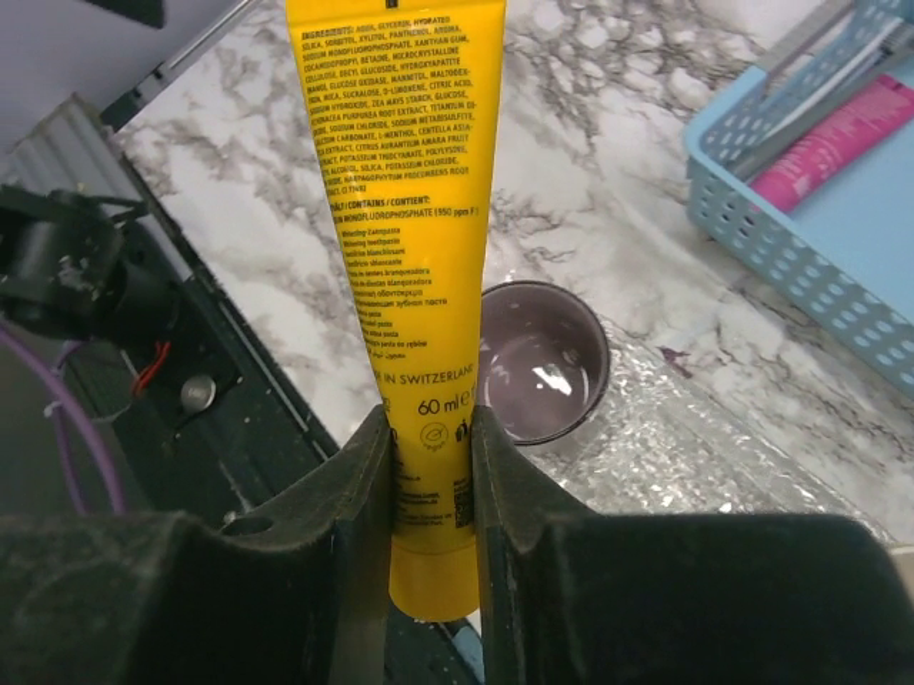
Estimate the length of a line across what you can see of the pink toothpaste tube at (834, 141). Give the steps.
Actual size ~ 3.1 cm
Edge pixels: (820, 123), (850, 161)
Apparent size = sqrt((850 - 820)**2 + (161 - 123)**2) = 48 px
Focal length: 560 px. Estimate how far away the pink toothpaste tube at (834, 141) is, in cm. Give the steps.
Depth = focal length * actual size / apparent size = 560 * 3.1 / 48 = 36.2 cm
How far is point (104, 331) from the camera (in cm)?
40.8
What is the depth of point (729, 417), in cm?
34.3
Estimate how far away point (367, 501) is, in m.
0.087
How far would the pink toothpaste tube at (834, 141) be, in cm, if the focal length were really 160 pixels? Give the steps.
Depth = focal length * actual size / apparent size = 160 * 3.1 / 48 = 10.3 cm
